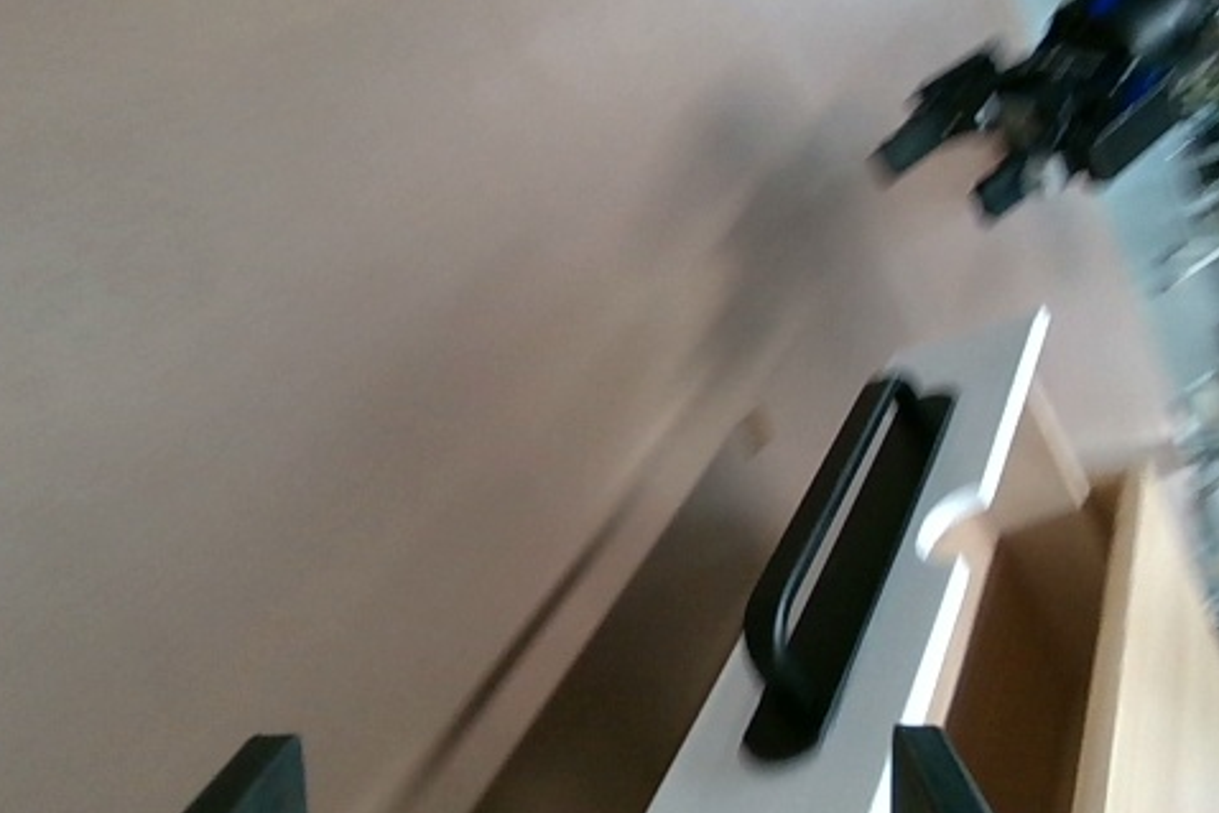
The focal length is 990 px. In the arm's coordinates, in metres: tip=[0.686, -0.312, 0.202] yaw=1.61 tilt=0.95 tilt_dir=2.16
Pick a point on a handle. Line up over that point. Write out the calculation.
Handle: pixel (840, 556)
Spot straight below the gripper: (105, 751)
Error right in the image ≈ 0.177 m
Error up in the image ≈ 0.061 m
Image right, in the arm's axes = (cos(yaw), sin(yaw)) = (cos(1.61), sin(1.61)) = (-0.039, 0.999)
Image up, in the arm's axes = (-sin(yaw), cos(yaw)) = (-0.999, -0.039)
Move = error right × image right + error up × image up = 0.177 × (-0.039, 0.999) + 0.061 × (-0.999, -0.039) = (-0.068, 0.174) m
New position = tip + move = (0.686, -0.312) + (-0.068, 0.174) = (0.618, -0.138) m
Length of the move = √((-0.068)² + 0.174²) = 0.187 m
Lined up before the move (within 0.02 m)? 0.187 ≥ 0.02, so no
